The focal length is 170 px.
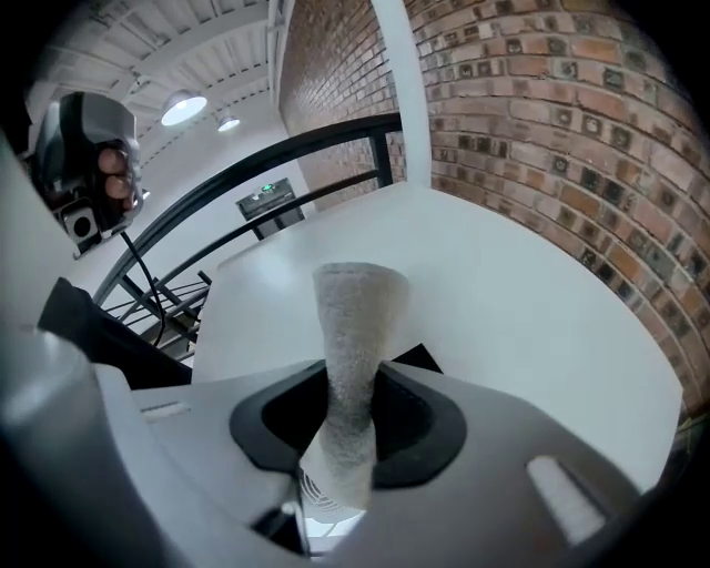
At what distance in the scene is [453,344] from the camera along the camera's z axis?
0.139 m

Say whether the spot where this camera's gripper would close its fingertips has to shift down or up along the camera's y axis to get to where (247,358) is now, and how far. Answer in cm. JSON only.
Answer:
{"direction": "down", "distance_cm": 4.6}

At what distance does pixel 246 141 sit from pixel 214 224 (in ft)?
6.581

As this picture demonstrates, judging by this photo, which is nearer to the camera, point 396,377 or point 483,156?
point 396,377

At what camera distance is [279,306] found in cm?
22.5

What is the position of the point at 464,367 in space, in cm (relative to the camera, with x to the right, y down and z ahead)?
(9.2, 7.7, 12.2)

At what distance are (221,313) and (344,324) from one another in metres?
0.285

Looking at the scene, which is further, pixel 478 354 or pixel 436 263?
pixel 436 263

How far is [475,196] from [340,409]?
2.335ft

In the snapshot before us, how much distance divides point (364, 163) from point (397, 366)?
51.65 inches

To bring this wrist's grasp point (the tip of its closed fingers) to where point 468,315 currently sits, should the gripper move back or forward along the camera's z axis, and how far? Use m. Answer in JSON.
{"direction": "forward", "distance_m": 0.047}

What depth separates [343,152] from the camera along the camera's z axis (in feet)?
3.989

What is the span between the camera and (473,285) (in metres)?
0.176

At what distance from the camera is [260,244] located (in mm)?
393

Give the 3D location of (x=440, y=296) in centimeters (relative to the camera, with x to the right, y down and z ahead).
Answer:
(9.3, 1.9, 17.7)

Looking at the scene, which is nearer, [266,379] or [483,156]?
[266,379]

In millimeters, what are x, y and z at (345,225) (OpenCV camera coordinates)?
(-28, -114, 341)

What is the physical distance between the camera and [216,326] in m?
0.227

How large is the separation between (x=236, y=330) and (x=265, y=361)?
88mm

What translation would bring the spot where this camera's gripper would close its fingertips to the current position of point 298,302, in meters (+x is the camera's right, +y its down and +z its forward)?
(-0.076, -0.022, 0.116)

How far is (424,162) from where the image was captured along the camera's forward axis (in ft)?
1.539

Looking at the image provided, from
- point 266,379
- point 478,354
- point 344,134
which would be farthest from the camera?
point 344,134

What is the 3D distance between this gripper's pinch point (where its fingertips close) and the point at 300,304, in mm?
135

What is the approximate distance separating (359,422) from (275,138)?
4605mm

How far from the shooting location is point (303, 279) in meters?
0.254

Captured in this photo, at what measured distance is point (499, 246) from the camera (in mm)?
206

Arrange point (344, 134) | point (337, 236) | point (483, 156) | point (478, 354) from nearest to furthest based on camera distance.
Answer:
point (478, 354)
point (337, 236)
point (483, 156)
point (344, 134)
